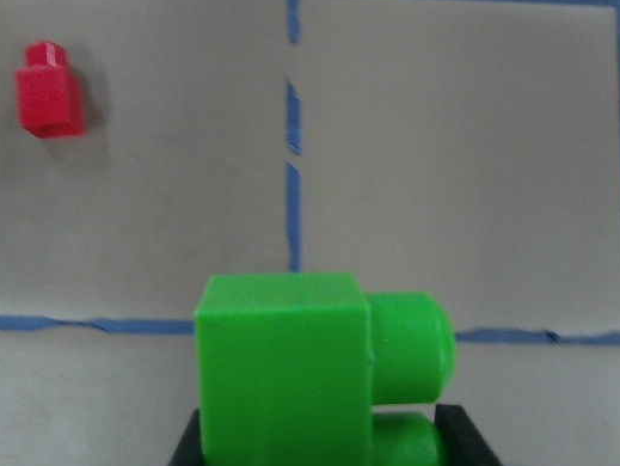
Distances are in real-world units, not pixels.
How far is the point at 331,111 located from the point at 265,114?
45 millimetres

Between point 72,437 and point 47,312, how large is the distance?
0.08 meters

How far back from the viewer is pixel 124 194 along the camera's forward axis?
0.37 m

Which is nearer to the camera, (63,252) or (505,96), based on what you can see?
(63,252)

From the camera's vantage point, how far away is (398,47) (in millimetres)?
392

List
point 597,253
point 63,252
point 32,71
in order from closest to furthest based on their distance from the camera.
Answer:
point 32,71
point 63,252
point 597,253

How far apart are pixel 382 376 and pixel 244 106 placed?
11.21 inches

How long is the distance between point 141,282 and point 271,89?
0.16 m

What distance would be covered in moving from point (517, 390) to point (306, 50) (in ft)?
0.90

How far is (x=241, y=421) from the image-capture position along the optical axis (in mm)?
123

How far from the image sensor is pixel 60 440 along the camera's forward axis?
0.36 meters

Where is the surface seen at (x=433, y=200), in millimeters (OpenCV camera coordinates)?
(84, -23, 386)

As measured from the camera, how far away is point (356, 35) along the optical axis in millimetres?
391

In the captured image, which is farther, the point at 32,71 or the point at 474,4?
the point at 474,4

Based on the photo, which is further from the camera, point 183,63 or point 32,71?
point 183,63

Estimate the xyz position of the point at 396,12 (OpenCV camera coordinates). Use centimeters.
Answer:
(6.0, -15.5, 39.4)

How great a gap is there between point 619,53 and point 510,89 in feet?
0.28

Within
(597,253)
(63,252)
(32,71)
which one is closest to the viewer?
(32,71)

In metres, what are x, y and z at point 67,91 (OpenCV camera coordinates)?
(-0.153, -0.090, 0.345)

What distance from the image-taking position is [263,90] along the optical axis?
1.258 feet

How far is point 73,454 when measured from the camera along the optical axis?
0.36 m

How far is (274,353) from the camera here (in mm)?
122

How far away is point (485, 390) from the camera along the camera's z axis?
1.241ft
